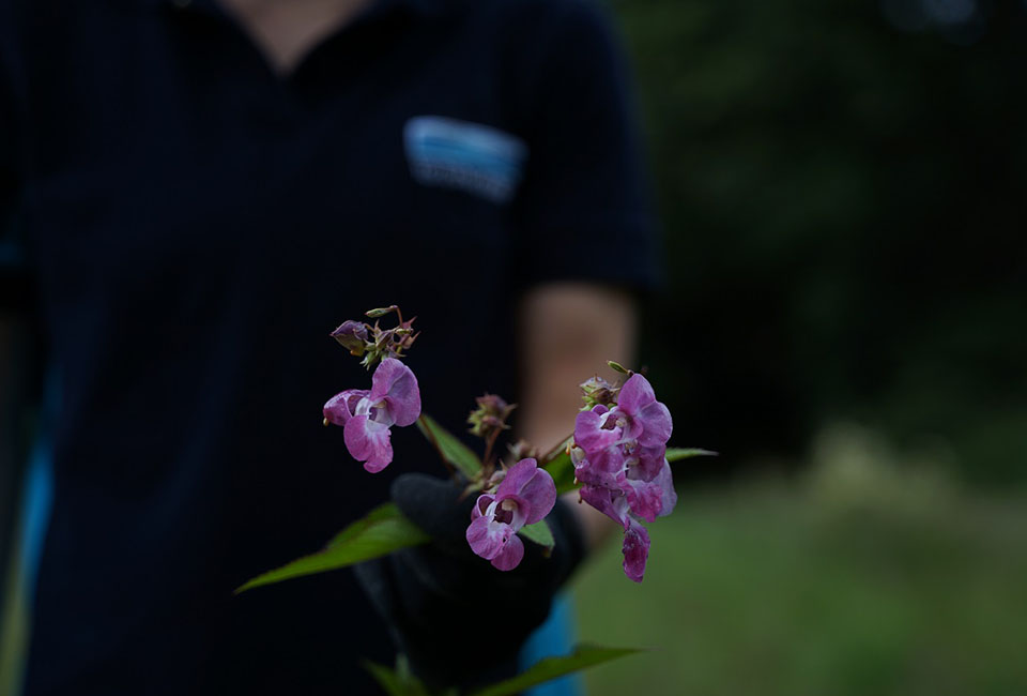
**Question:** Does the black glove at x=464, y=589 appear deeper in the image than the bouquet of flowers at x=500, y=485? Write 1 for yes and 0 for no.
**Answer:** 1

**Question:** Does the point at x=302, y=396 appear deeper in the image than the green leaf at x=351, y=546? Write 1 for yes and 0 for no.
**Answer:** 1

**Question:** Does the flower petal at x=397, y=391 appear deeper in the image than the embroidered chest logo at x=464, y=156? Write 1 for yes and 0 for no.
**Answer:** 0

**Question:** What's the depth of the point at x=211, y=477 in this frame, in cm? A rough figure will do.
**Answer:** 104

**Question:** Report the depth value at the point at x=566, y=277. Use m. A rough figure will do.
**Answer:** 1.14

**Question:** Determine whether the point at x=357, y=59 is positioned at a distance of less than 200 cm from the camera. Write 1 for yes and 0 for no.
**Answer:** 1

